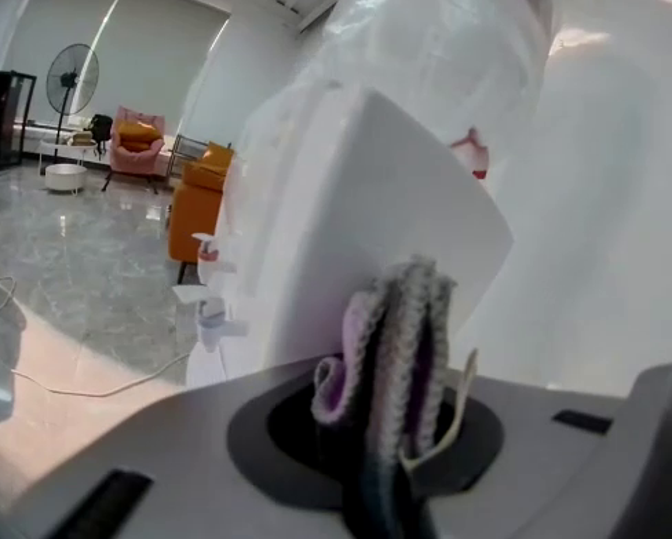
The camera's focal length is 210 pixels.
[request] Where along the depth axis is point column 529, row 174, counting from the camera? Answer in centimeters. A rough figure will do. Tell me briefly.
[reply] Seen from the camera, point column 529, row 174 lies at a depth of 35 cm.
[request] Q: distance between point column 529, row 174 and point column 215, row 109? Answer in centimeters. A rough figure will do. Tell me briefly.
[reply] Measured in 3D, the distance from point column 529, row 174 to point column 215, row 109 is 334 cm.
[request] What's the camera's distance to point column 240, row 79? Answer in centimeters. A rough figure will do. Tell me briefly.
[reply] Seen from the camera, point column 240, row 79 lies at a depth of 205 cm.
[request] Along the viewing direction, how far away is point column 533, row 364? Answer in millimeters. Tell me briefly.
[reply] Measured from the camera, point column 533, row 364 is 337 mm away.
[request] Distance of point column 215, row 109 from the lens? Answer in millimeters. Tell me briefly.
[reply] The camera is separated from point column 215, row 109 by 2142 mm.
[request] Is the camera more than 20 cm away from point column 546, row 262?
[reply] yes
